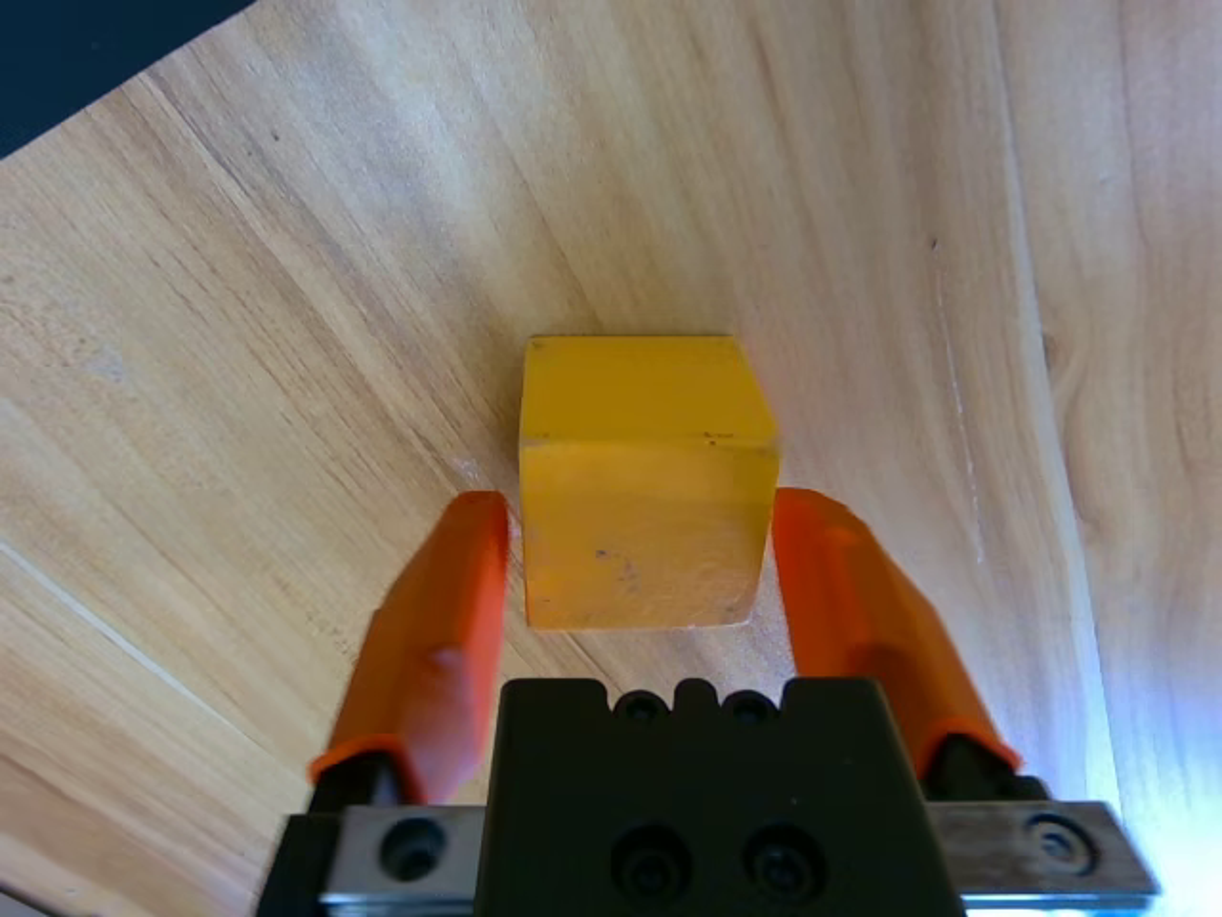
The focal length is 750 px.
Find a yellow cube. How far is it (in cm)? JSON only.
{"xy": [652, 459], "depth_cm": 11.4}
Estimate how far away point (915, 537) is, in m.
0.176
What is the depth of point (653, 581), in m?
0.128
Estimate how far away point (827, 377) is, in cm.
15.1
